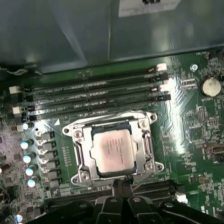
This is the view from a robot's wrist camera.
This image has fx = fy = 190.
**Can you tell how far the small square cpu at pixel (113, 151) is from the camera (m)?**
0.196

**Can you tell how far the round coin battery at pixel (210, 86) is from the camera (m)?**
0.197

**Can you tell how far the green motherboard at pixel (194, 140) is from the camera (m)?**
0.206

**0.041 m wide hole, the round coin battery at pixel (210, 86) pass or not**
Yes.

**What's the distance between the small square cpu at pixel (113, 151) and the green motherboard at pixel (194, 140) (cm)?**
9.2

